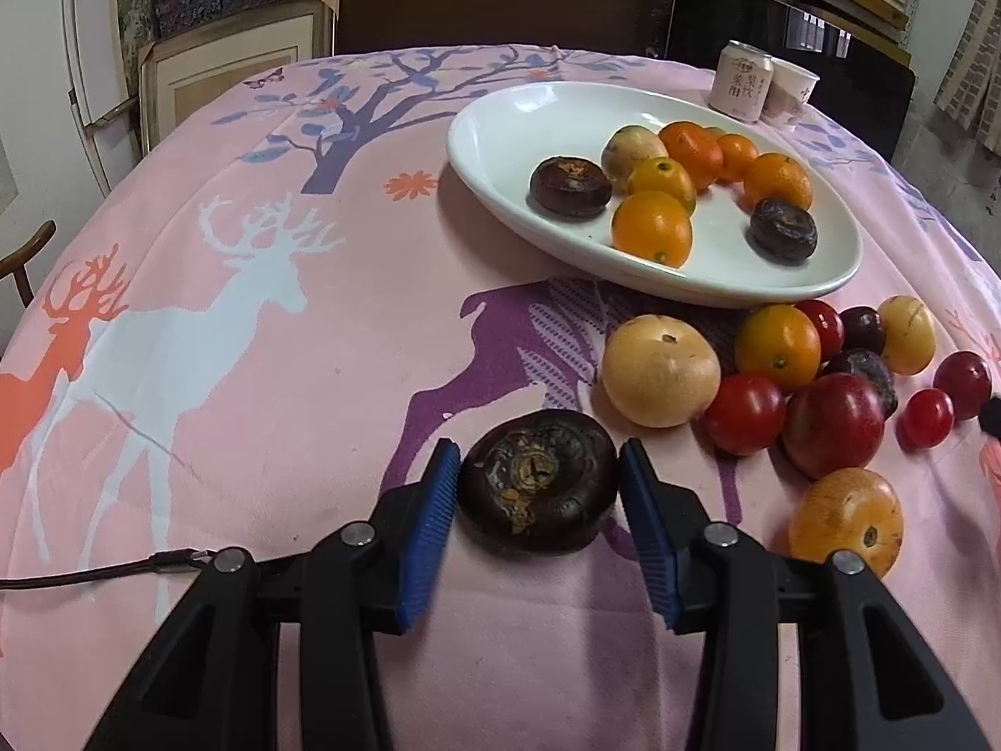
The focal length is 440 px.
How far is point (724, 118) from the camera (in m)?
0.308
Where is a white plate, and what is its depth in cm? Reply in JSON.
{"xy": [517, 126], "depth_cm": 27.6}
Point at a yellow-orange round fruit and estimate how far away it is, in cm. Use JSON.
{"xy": [852, 509], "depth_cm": 10.1}
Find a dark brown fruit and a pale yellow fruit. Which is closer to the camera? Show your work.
Dark brown fruit: at (537, 479), depth ≈ 11.1 cm
Pale yellow fruit: at (661, 370), depth ≈ 13.2 cm
Comparison: 11.1 < 13.2
Closer to the camera: dark brown fruit
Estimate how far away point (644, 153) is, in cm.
21.8
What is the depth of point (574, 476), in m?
0.111
